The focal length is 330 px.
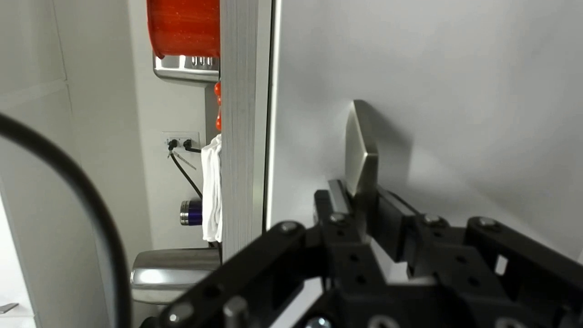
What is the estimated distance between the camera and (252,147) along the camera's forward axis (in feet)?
0.584

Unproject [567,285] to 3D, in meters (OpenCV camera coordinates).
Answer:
(0.077, 0.034, 0.093)

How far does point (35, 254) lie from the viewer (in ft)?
2.640

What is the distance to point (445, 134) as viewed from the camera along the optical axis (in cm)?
16.6

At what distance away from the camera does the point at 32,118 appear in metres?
0.748

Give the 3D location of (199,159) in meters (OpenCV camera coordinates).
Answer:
(-0.299, -0.016, 1.078)

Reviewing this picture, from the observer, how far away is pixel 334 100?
16.6cm

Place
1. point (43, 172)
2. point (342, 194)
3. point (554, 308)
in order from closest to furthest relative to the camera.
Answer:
point (554, 308)
point (342, 194)
point (43, 172)

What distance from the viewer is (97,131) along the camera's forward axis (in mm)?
952

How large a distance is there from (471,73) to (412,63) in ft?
0.092

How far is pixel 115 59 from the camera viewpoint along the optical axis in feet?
2.917

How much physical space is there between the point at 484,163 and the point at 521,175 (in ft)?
0.064

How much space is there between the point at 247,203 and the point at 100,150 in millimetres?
956

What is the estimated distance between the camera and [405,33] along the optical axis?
0.151 meters

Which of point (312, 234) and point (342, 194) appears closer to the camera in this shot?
point (312, 234)

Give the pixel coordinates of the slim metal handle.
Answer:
(357, 150)

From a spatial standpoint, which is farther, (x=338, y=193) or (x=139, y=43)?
(x=139, y=43)

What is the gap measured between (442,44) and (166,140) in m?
0.974
